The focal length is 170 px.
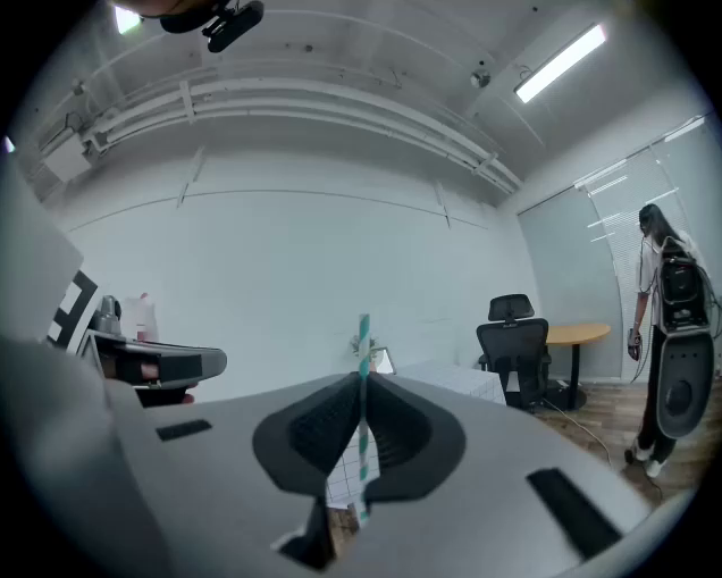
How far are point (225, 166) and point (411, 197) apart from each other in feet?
6.013

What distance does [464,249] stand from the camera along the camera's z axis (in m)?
1.752

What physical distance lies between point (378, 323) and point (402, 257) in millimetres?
606

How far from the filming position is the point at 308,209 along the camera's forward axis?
4.126ft

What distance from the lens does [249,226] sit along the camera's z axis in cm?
108.9

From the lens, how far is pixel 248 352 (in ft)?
3.091

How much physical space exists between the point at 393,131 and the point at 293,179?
3.429 ft

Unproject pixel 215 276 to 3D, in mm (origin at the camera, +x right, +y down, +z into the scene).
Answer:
(-985, -85, 956)

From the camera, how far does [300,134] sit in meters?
1.401

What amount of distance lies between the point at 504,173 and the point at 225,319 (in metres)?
3.372

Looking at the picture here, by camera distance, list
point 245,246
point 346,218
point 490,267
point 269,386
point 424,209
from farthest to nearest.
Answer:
point 490,267 > point 424,209 > point 346,218 > point 245,246 > point 269,386

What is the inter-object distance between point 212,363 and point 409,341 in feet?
4.378

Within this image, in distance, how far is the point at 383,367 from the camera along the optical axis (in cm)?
111.3

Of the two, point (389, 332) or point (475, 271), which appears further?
point (475, 271)

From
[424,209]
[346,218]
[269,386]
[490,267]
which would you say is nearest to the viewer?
[269,386]

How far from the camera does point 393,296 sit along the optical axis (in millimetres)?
1341

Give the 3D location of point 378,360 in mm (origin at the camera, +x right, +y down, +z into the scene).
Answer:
(123, 502, 1145)

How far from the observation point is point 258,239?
1.097 meters

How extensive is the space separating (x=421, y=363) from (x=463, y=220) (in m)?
1.766

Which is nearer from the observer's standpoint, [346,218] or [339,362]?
[339,362]

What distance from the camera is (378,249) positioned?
1.382 m

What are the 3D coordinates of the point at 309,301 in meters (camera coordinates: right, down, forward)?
(-0.350, 0.085, 1.134)

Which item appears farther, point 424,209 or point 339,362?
point 424,209
